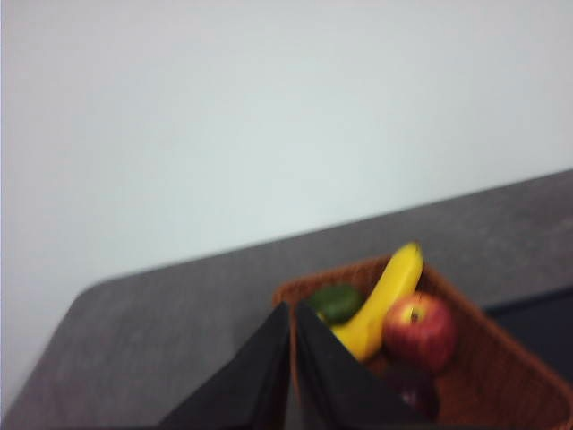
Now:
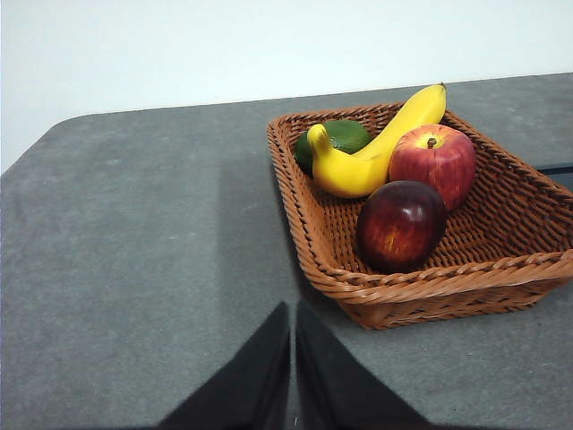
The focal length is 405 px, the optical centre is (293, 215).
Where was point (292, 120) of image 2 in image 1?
[293, 288]
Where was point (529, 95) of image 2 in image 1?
[498, 212]
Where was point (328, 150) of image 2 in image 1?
hidden
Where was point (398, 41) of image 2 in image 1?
[374, 178]
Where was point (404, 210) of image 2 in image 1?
[403, 397]
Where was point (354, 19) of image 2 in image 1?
[333, 167]
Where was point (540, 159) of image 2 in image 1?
[516, 288]
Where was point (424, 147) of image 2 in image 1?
[409, 321]
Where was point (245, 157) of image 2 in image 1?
[255, 315]
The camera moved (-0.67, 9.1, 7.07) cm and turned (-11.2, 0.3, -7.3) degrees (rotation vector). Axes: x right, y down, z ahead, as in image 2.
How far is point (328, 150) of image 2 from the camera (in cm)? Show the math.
Match in image 1: hidden, so can't triangulate
Estimated depth ≈ 32.7 cm
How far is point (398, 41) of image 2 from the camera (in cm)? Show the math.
Match in image 1: (374, 178)
Lens distortion: small
Without the rotation = (374, 178) rotated by (11.2, -0.3, 7.3) degrees = (384, 107)
Shift in y = 107 - 41 = 66 px
Pixels from centre = 107 - 215 = -108 px
Depth = (focal length * move down - pixels from centre * move ahead) / shift = (405 * 9.1 - (-108) * 7.07) / 66 = (3685.5 - (-763.56)) / 66 = 4449.06 / 66 = 67.4 cm
